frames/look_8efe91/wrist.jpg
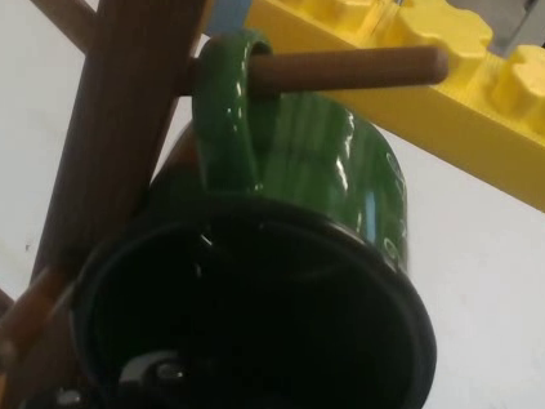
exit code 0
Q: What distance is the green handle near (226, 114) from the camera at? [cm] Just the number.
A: 15
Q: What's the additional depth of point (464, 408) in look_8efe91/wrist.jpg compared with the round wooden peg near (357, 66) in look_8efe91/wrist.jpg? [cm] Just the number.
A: 34
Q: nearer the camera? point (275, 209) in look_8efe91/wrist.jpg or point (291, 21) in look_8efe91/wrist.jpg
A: point (275, 209) in look_8efe91/wrist.jpg
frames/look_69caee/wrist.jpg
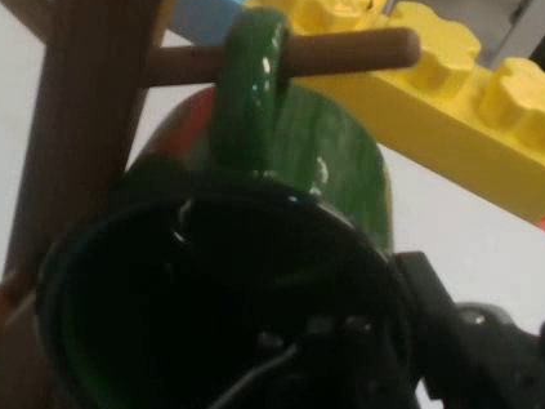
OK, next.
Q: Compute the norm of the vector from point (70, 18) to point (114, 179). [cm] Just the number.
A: 4
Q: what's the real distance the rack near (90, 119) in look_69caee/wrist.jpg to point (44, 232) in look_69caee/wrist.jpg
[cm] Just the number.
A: 3
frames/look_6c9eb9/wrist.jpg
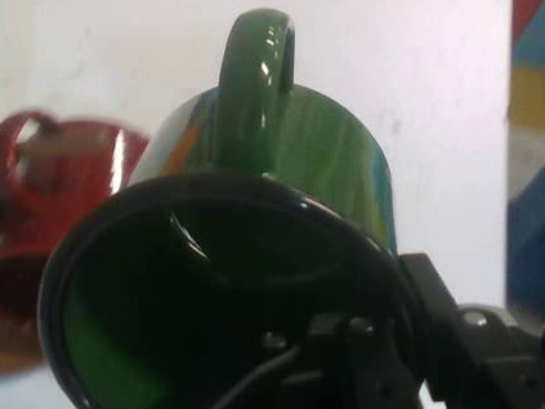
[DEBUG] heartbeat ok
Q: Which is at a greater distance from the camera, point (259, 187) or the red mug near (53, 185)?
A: red mug near (53, 185)
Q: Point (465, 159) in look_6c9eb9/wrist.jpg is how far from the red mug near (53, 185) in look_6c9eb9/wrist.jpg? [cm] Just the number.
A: 32
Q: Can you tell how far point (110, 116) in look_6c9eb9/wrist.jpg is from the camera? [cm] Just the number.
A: 54
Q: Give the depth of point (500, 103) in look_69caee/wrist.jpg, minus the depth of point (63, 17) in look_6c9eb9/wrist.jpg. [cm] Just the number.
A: 32
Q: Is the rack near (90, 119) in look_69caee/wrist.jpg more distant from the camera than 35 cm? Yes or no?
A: no
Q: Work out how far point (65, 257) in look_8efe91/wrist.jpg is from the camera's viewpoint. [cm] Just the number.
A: 18
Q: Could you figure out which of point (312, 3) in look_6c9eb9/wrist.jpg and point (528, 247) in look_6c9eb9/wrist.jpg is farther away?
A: point (528, 247) in look_6c9eb9/wrist.jpg
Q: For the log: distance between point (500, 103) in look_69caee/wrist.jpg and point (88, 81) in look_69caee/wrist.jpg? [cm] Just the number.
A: 80
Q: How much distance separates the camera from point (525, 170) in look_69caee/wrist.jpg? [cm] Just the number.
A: 90
